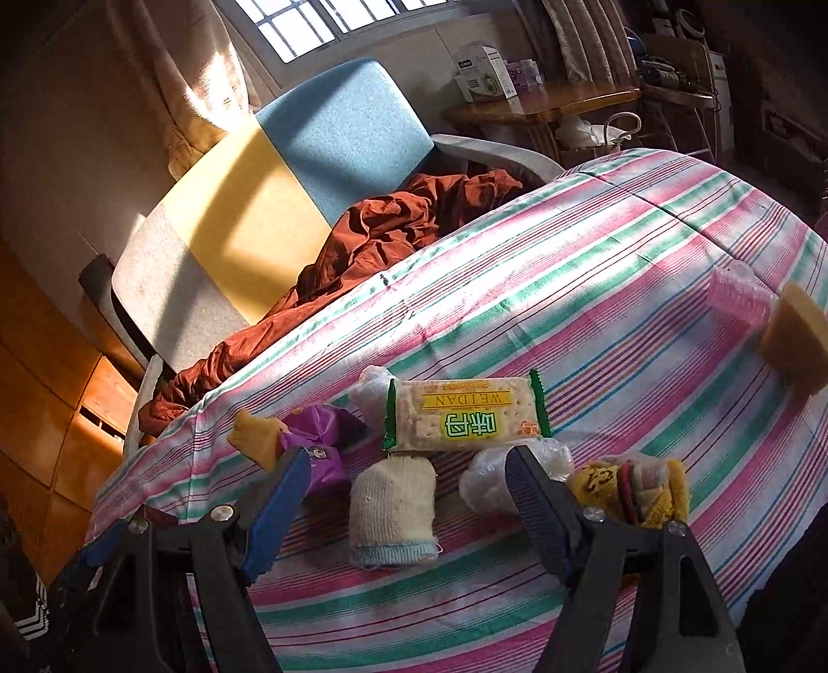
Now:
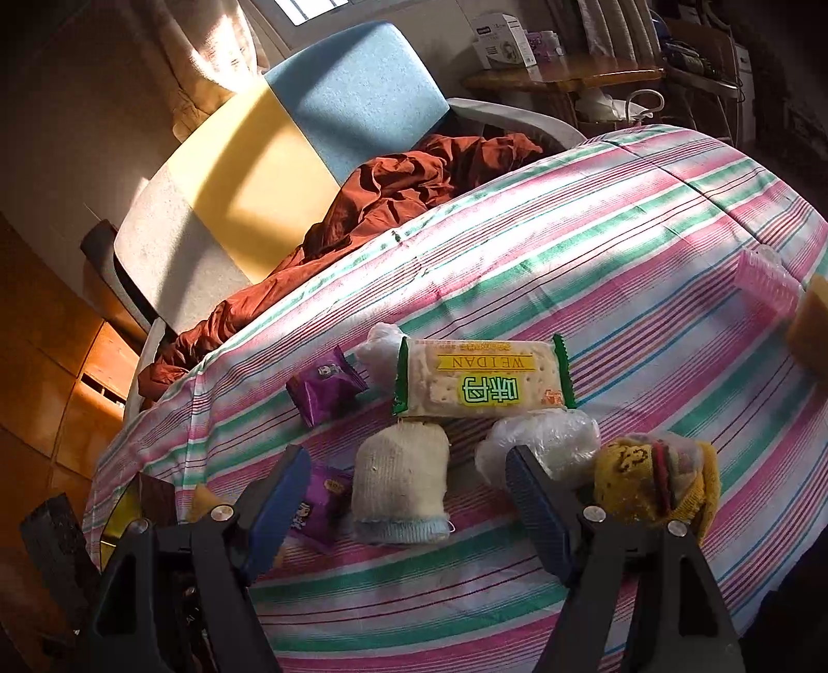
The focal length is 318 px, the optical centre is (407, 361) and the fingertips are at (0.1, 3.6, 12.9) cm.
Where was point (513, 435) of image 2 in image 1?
[492, 464]
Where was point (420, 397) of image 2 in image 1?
[407, 434]
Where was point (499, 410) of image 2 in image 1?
[479, 442]
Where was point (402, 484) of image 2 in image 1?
[394, 511]
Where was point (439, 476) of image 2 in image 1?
[427, 503]
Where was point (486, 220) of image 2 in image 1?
[468, 262]
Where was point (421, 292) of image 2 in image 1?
[408, 335]
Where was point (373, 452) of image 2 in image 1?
[367, 483]
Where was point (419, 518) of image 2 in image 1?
[410, 541]
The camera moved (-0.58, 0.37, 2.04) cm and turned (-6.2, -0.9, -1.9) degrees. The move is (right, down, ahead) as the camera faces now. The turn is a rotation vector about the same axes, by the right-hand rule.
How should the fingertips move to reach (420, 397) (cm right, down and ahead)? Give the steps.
In image 1: (407, 434)
Lens distortion: small
Without the rotation = (407, 434) rotated by (6.2, 0.9, 1.9) degrees = (410, 399)
Shift in x = 410 - 420 = -10 px
Pixels from centre = 410 - 407 = 3 px
Depth = (focal length · move right - pixels from centre · move ahead) / shift = (318 · (-0.58) - 3 · 2.04) / (-10) = (-184.44 - 6.12) / (-10) = -190.56 / (-10) = 19.1 cm
Right of the camera = (x - centre x) · depth / focal length = (420 - 407) · 19.1 / 318 = 0.8 cm
Down from the camera = (y - centre y) · depth / focal length = (397 - 361) · 19.1 / 318 = 2.2 cm
From the fingertips = (right, down, depth) - fingertips = (0.8, 2.2, 19.1) - (0.1, 3.6, 12.9) = (0.7, -1.4, 6.2) cm
Is that point where the fingertips would close? no
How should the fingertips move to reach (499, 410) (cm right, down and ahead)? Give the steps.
In image 1: (479, 442)
Lens distortion: too large to triangulate
Estimated depth ≈ 17.1 cm
Right of the camera ≈ 5.2 cm
Down from the camera ≈ 2.7 cm
From the fingertips = (right, down, depth) - fingertips = (5.2, 2.7, 17.1) - (0.1, 3.6, 12.9) = (5.1, -0.9, 4.2) cm
Is that point where the fingertips would close? no
